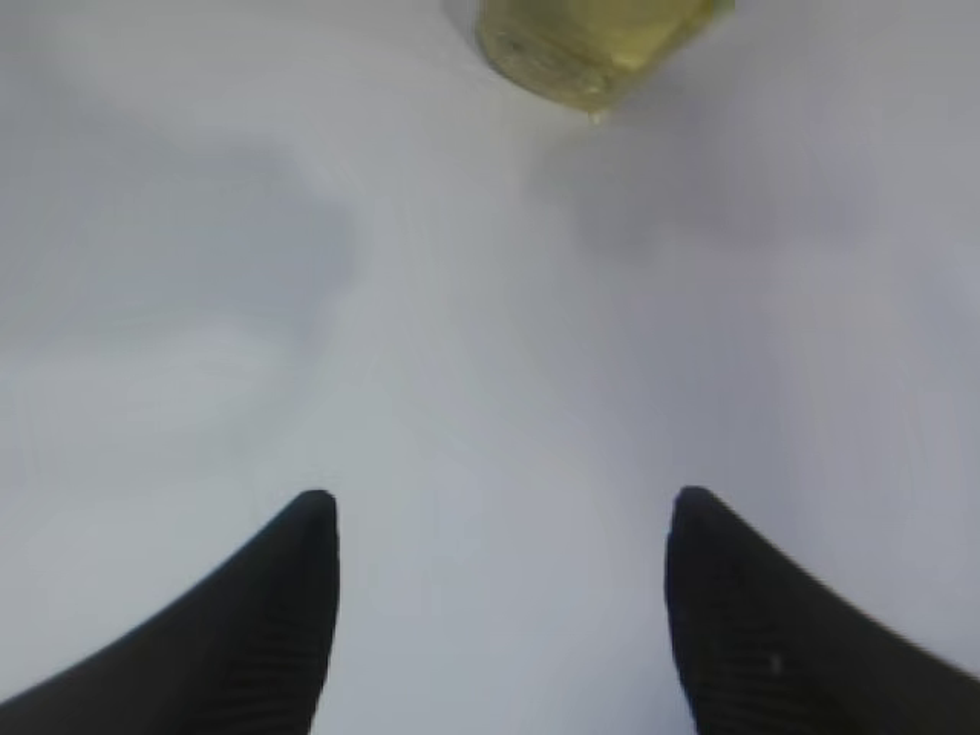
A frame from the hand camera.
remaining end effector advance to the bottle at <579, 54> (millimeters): 159
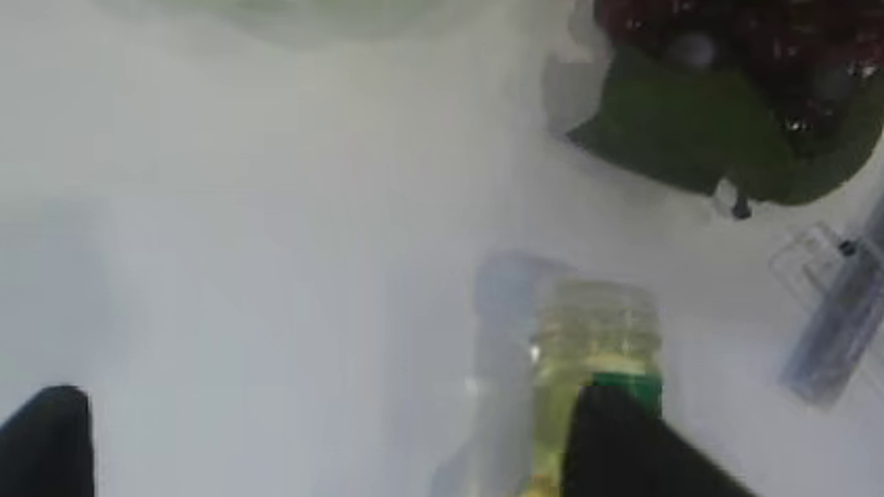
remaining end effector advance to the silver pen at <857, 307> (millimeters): 240
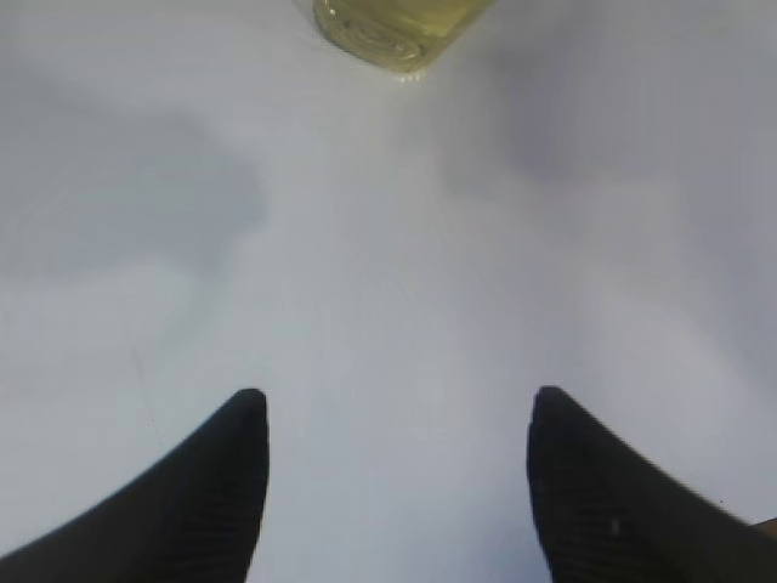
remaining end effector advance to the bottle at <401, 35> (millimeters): 162
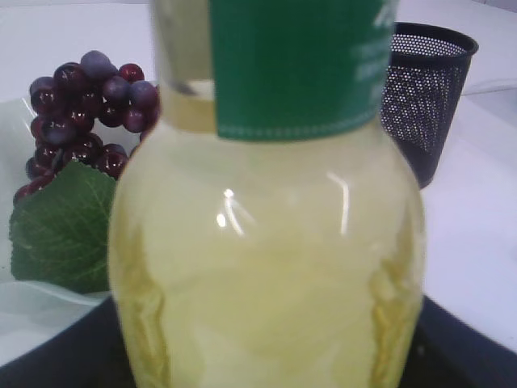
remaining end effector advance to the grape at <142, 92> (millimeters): 156
